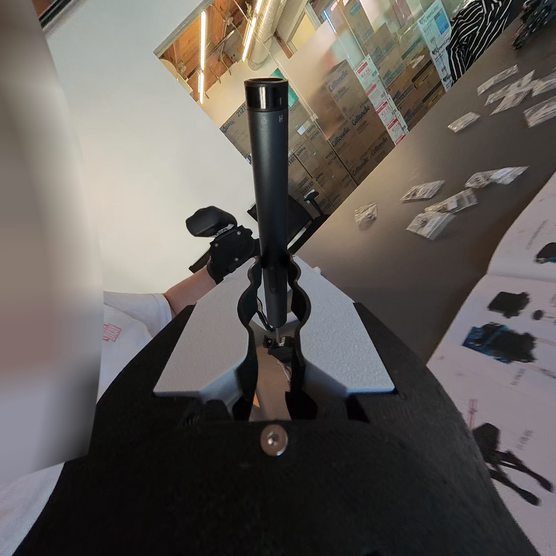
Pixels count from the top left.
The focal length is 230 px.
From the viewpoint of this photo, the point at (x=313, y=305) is 9 cm away.
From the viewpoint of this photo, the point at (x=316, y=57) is 242 cm away.
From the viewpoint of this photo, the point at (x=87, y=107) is 191 cm away.
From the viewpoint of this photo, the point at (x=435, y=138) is 52 cm away.
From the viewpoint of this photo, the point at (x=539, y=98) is 37 cm away.
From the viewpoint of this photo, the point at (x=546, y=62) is 42 cm away.
